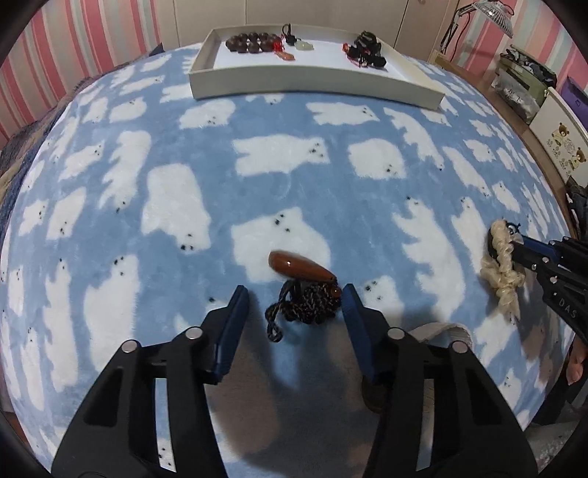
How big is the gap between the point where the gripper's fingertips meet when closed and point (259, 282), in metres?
0.021

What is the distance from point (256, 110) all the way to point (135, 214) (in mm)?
145

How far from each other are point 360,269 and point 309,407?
0.089m

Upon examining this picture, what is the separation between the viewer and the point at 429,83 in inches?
9.40

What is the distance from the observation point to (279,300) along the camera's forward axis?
11.7 cm

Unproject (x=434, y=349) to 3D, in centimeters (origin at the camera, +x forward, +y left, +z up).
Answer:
(6.8, -5.5, -4.5)

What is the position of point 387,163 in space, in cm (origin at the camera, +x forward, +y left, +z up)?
(18.0, -8.2, 6.2)

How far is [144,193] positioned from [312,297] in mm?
141

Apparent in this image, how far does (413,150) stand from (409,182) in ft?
0.164

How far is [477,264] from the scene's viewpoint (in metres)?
0.146

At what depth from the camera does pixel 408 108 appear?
0.774 ft

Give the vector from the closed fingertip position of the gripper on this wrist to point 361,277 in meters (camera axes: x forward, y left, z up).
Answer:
(0.003, -0.042, 0.009)

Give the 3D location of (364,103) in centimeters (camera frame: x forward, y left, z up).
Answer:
(22.2, -8.1, 15.1)

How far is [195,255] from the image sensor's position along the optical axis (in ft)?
0.423

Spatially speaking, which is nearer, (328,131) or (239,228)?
(239,228)

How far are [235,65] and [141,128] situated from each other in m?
0.160

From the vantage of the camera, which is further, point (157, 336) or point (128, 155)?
point (128, 155)

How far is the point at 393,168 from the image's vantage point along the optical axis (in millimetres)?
178

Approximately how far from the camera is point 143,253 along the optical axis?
12.4cm

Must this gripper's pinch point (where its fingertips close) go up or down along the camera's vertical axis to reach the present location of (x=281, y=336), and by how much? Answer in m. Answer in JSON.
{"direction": "down", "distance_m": 0.020}

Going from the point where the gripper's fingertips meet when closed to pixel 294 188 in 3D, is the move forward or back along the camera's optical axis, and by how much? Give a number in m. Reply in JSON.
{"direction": "forward", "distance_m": 0.027}

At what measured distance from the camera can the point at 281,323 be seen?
118mm

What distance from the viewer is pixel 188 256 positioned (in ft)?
0.421

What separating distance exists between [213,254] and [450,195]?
0.207 m

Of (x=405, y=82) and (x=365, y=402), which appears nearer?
(x=365, y=402)

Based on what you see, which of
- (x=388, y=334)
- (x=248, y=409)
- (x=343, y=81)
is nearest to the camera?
(x=388, y=334)

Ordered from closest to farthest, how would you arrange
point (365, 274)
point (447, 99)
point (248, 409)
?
point (248, 409)
point (365, 274)
point (447, 99)
